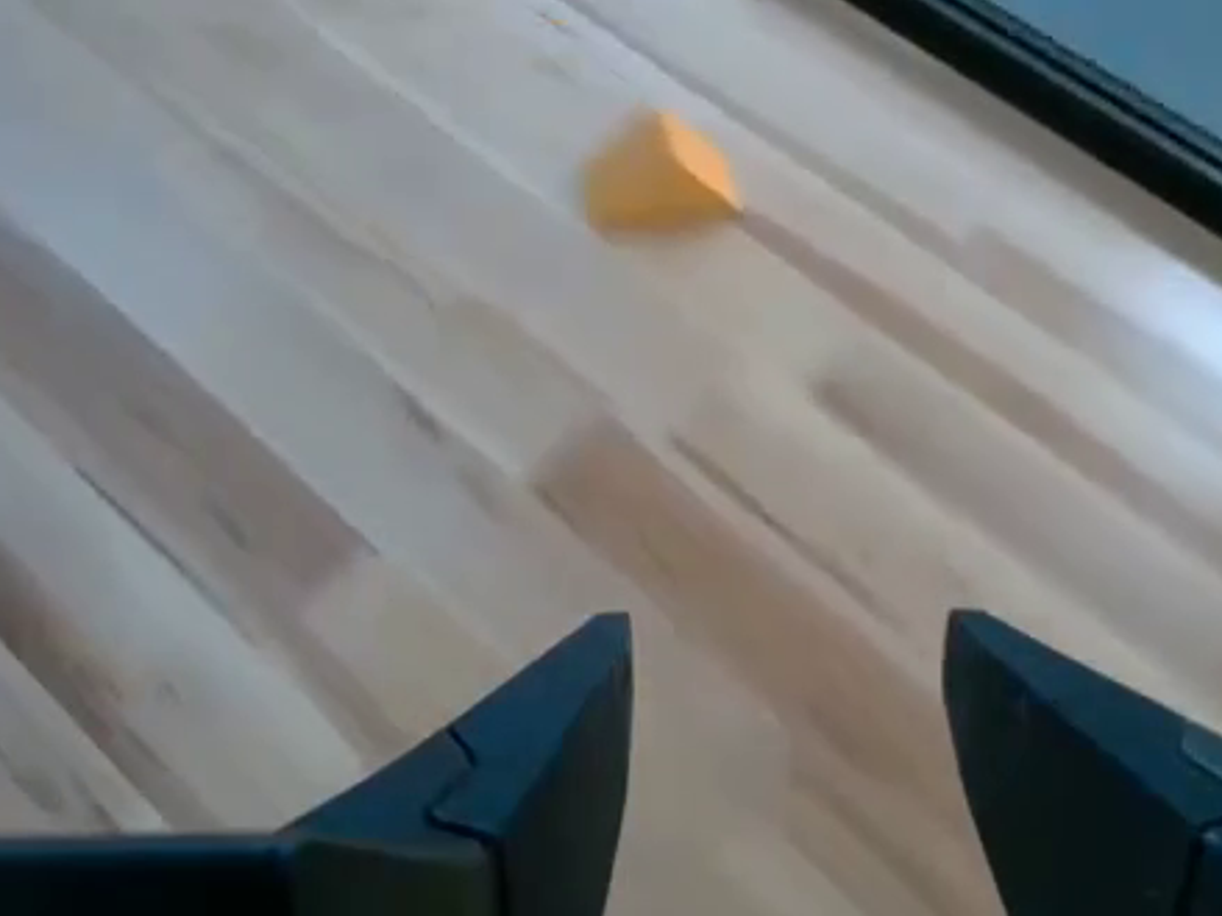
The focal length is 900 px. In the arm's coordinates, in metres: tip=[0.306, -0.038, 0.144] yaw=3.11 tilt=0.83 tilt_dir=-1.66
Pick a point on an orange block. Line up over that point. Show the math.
Orange block: at (661, 187)
Spot straight below the gripper: (712, 819)
Offset right in the picture ~ -0.021 m
Offset up in the picture ~ 0.216 m
Picture right, in the arm's axes = (cos(yaw), sin(yaw)) = (cos(3.11), sin(3.11)) = (-1.000, 0.032)
Picture up, in the arm's axes = (-sin(yaw), cos(yaw)) = (-0.032, -1.000)
Move = offset right * picture right + offset up * picture up = -0.021 * (-1.000, 0.032) + 0.216 * (-0.032, -1.000) = (0.014, -0.217) m
Goal = tip + move = (0.306, -0.038) + (0.014, -0.217) = (0.320, -0.255) m
Distance to move = sqrt(0.014**2 + (-0.217)**2) = 0.217 m
Lined up before the move (within 0.02 m)? 0.217 >= 0.02, so no
